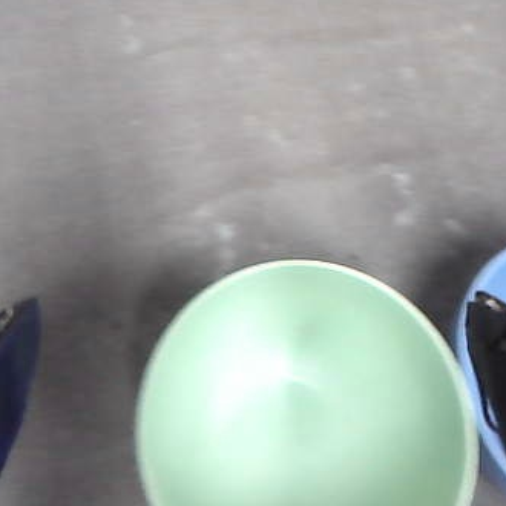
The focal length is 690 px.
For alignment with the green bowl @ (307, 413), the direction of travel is right.
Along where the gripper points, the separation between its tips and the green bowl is 19cm.
